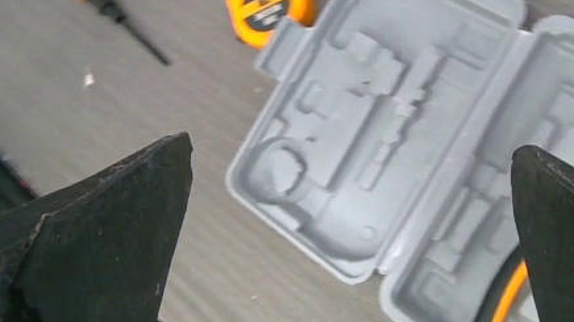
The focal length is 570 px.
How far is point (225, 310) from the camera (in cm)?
38.7
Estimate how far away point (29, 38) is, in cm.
51.8
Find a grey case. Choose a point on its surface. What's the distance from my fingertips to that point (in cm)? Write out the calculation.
Where the fingertips would meet: at (347, 151), depth ≈ 14.9 cm
Grey case: at (420, 86), depth ≈ 35.6 cm
Ahead = object depth − fingertip depth = 35.6 − 14.9 = 20.7 cm
Right of the fingertips ≈ 4.1 cm
Down from the fingertips ≈ -1.7 cm
Straight-line distance = √(ahead² + right² + down²) = √(20.7² + 4.1² + (-1.7)²) = 21.2 cm
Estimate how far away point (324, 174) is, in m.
0.36
